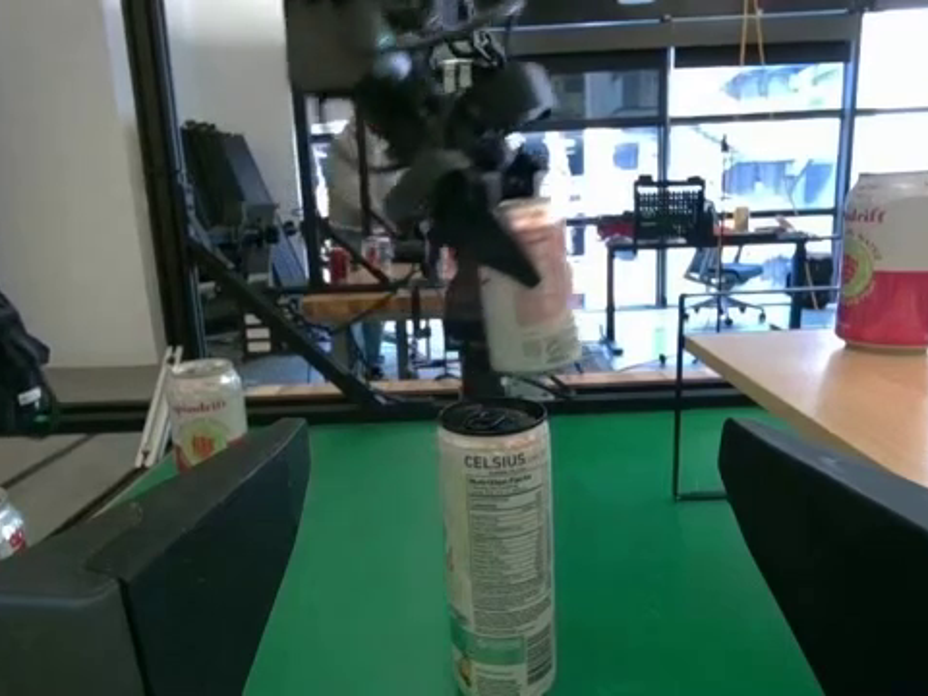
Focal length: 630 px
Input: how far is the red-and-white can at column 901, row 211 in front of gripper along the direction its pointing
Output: About 30.8cm
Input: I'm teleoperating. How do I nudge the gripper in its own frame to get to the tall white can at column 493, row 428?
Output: Left 0.1cm, down 7.4cm, forward 15.0cm
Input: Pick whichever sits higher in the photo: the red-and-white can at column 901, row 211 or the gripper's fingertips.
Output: The red-and-white can at column 901, row 211
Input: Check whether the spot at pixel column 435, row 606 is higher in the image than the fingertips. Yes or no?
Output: No
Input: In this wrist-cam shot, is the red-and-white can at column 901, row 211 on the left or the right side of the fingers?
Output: Right
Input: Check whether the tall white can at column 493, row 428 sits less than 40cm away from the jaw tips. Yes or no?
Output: Yes
